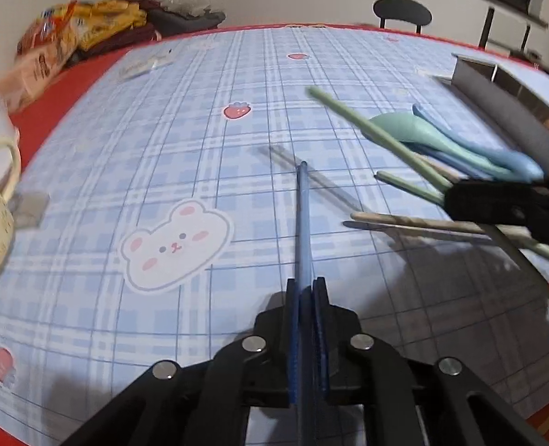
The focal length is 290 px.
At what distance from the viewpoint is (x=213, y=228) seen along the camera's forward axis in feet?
0.520

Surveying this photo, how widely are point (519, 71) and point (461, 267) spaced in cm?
63.6

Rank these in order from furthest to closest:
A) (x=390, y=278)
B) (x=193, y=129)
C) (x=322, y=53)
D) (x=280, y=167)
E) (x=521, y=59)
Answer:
(x=521, y=59) > (x=322, y=53) > (x=193, y=129) > (x=280, y=167) > (x=390, y=278)

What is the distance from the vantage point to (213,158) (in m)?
0.197

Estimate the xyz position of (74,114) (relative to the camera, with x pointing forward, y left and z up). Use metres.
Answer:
(0.279, 0.261, 0.135)

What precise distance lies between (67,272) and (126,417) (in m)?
0.131

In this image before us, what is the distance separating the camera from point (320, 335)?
0.274 ft

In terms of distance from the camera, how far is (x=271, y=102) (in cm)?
24.5

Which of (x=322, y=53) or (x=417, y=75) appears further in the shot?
(x=322, y=53)

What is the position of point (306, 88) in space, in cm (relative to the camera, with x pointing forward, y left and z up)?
(26.3, -3.0, 13.5)

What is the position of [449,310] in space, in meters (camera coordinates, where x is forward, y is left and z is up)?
(0.118, -0.086, -0.044)

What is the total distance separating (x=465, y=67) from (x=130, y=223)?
0.380 metres

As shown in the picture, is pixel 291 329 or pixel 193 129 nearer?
pixel 291 329

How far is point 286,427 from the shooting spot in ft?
0.307

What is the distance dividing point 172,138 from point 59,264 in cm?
13.2

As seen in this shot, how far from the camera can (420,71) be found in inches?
12.11

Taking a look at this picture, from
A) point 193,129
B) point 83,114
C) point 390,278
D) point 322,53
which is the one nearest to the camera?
point 390,278

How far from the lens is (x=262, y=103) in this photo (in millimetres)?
244

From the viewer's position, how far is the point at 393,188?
17.1 centimetres

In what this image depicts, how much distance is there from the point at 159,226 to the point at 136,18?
31.20 inches

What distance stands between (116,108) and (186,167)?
16.8cm

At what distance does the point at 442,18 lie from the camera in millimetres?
947

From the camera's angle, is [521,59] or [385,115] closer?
[385,115]
